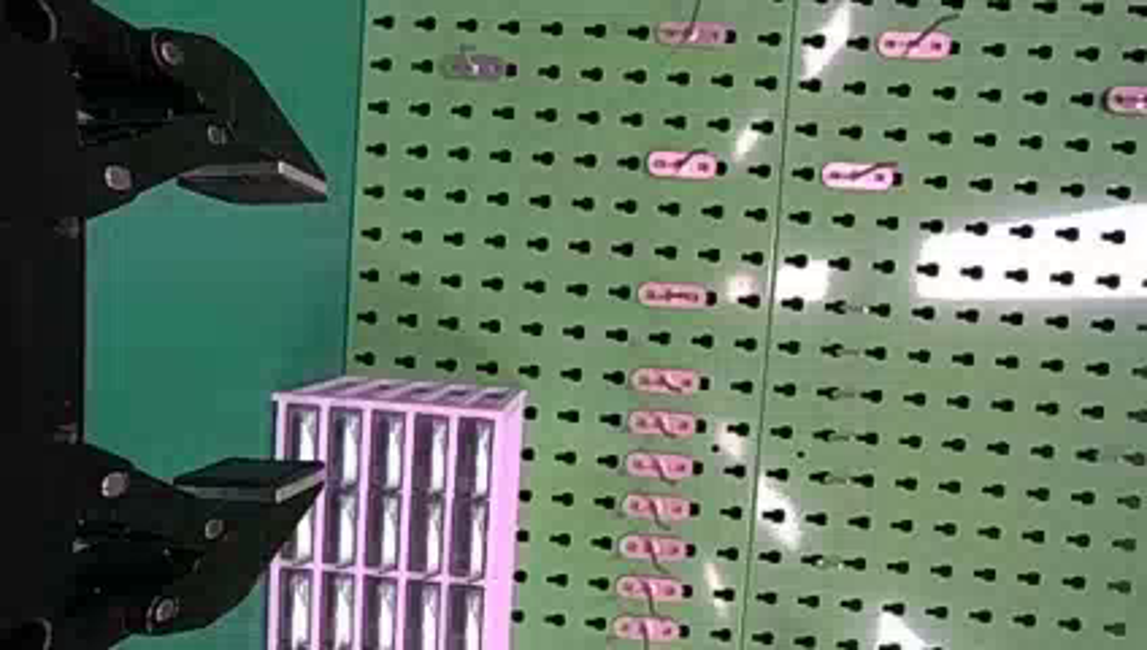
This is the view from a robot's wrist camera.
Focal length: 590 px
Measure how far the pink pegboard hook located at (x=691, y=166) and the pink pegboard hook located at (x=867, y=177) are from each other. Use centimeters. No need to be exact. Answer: Roughly 20 centimeters.
